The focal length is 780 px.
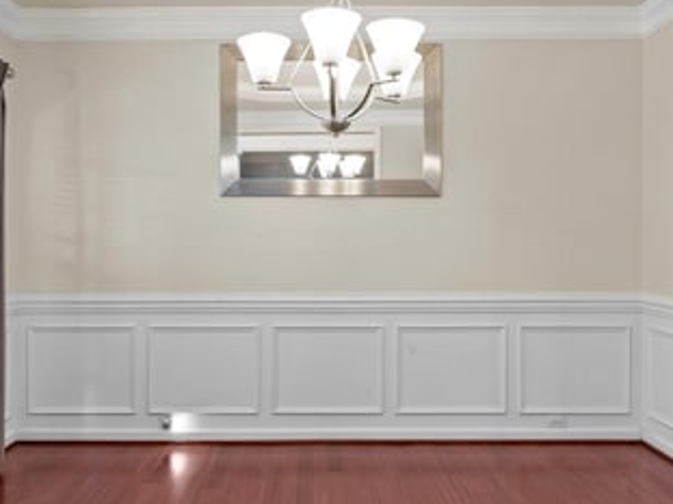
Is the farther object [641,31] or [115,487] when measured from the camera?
[641,31]

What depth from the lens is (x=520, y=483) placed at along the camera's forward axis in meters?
4.15

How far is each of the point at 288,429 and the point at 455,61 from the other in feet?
8.28

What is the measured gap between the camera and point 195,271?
4.90 m

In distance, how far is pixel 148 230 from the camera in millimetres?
4887

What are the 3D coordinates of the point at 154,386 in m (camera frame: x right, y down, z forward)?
(-1.14, 0.84, 4.89)

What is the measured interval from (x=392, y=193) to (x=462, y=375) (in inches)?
48.0

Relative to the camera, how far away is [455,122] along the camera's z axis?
4.92 m

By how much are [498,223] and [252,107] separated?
67.8 inches

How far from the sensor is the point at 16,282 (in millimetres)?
4848

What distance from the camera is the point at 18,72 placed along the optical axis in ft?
15.9

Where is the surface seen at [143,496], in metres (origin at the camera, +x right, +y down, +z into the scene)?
(-0.96, 1.21, 3.89)

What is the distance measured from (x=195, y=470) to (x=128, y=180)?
5.97 ft

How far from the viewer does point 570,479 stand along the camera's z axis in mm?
4236

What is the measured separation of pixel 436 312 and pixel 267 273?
1089 millimetres

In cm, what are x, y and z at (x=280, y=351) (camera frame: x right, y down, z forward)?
(-36, 62, 493)

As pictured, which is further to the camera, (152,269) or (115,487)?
(152,269)

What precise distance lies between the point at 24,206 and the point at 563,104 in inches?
135

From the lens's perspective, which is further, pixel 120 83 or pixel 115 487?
pixel 120 83

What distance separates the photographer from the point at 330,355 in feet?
16.2

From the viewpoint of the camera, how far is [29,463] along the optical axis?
4.44 meters
